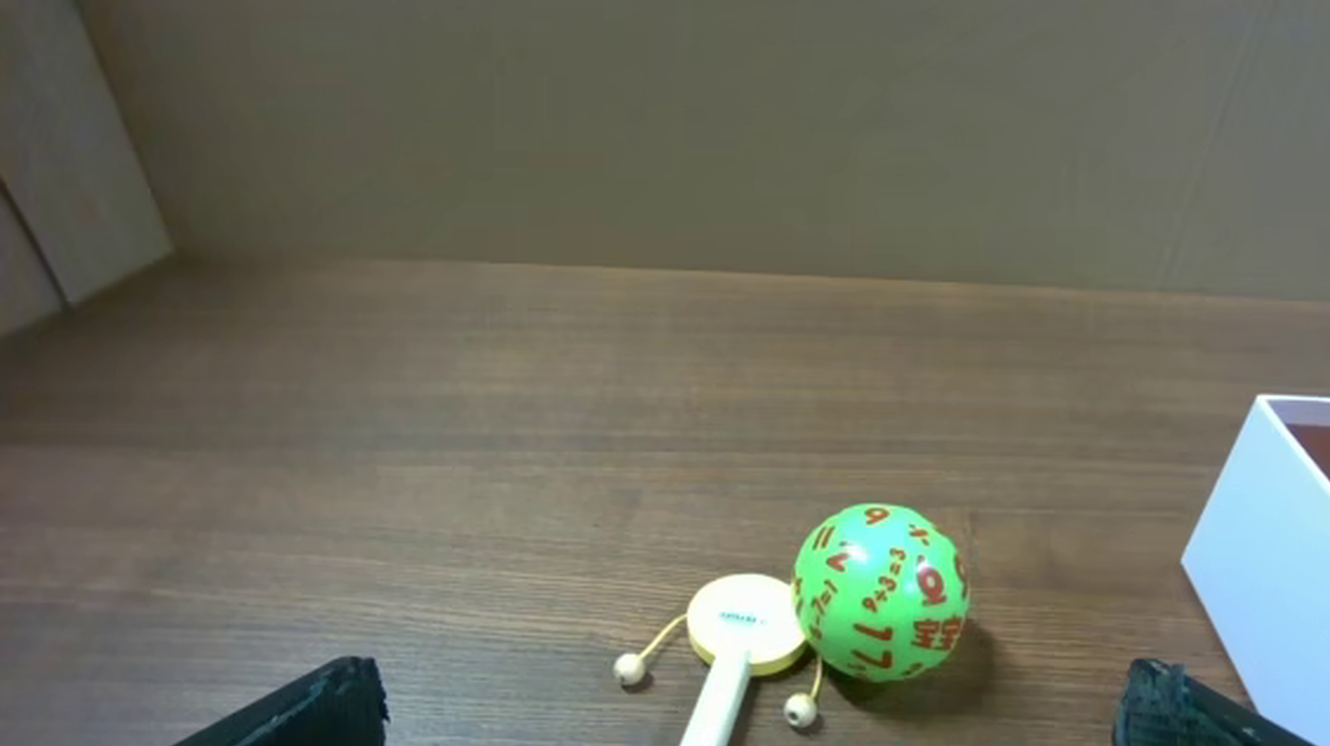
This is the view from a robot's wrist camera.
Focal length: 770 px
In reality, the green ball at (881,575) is 6 cm wide.
